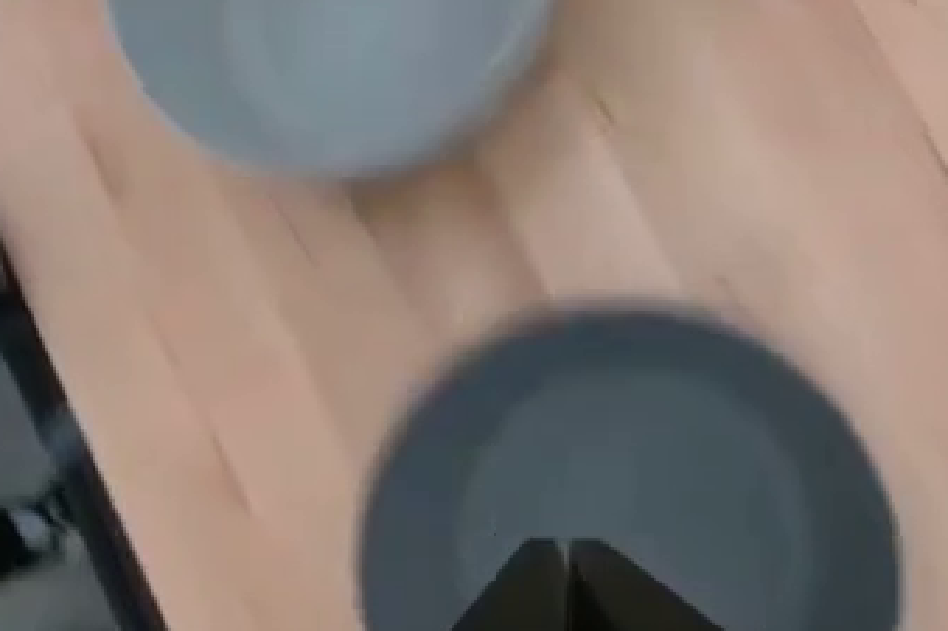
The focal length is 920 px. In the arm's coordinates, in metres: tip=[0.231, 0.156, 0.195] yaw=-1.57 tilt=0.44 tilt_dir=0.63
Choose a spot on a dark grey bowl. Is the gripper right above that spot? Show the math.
Dark grey bowl: pixel (624, 427)
Going straight down, the gripper lands at: (688, 469)
Error right in the picture: about -0.021 m
Error up in the picture: about 0.014 m
Picture right, in the arm's axes = (cos(yaw), sin(yaw)) = (cos(-1.57), sin(-1.57)) = (0.001, -1.000)
Picture up, in the arm's axes = (-sin(yaw), cos(yaw)) = (1.000, 0.001)
Move = error right * picture right + error up * picture up = -0.021 * (0.001, -1.000) + 0.014 * (1.000, 0.001) = (0.014, 0.021) m
Target = tip + move = (0.231, 0.156) + (0.014, 0.021) = (0.245, 0.177) m
Length of the move = sqrt(0.014^2 + 0.021^2) = 0.025 m
Lined up (within 0.02 m)? 0.025 >= 0.02, so no
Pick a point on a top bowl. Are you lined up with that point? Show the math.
Top bowl: pixel (332, 29)
Going straight down, the gripper lands at: (688, 469)
Error right in the picture: about -0.132 m
Error up in the picture: about 0.163 m
Picture right, in the arm's axes = (cos(yaw), sin(yaw)) = (cos(-1.57), sin(-1.57)) = (0.001, -1.000)
Picture up, in the arm's axes = (-sin(yaw), cos(yaw)) = (1.000, 0.001)
Move = error right * picture right + error up * picture up = -0.132 * (0.001, -1.000) + 0.163 * (1.000, 0.001) = (0.163, 0.132) m
Target = tip + move = (0.231, 0.156) + (0.163, 0.132) = (0.394, 0.288) m
Length of the move = sqrt(0.163^2 + 0.132^2) = 0.210 m
Lined up (within 0.02 m)? 0.210 >= 0.02, so no
